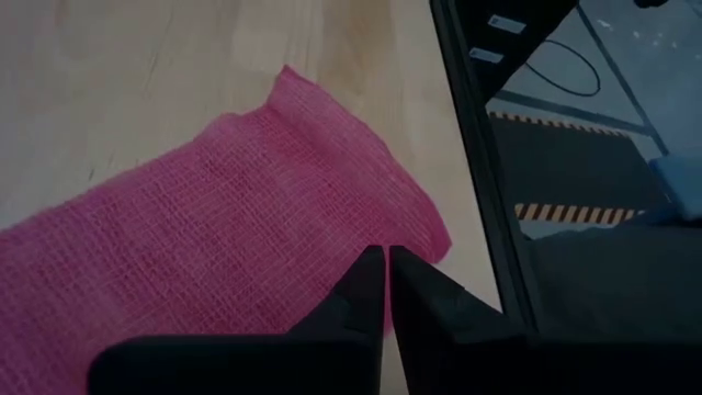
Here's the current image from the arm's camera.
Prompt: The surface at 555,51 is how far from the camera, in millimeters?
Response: 2004 mm.

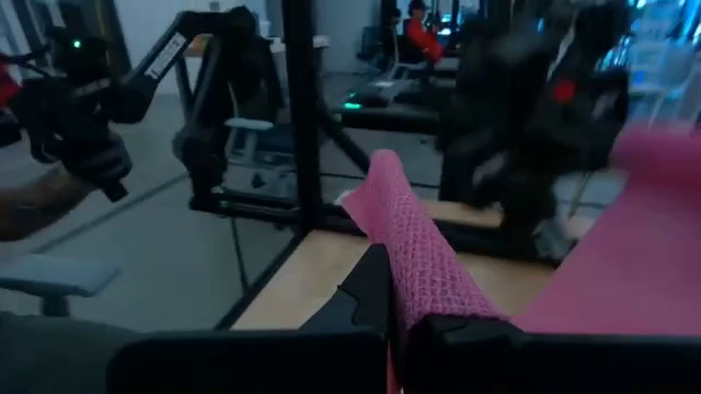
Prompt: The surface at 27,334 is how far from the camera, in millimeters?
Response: 603 mm.

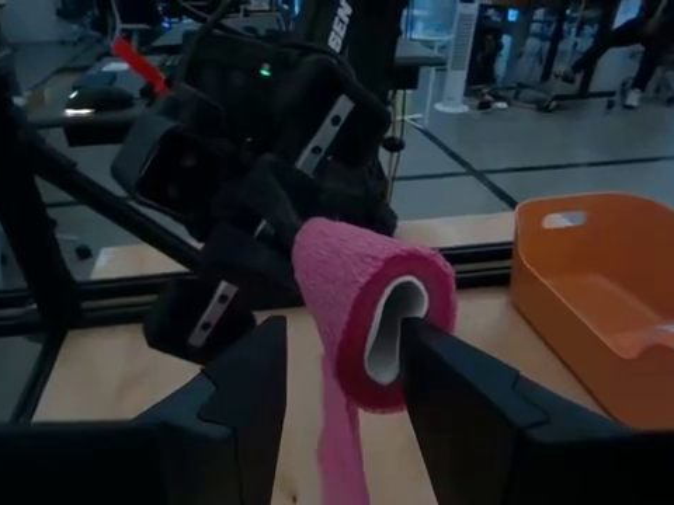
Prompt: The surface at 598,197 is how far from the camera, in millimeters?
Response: 584 mm.

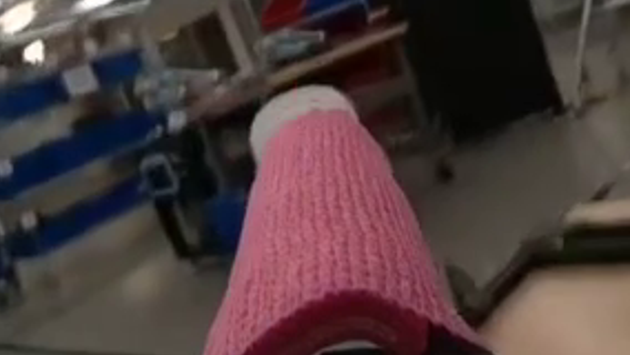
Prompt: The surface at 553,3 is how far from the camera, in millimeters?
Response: 5083 mm.

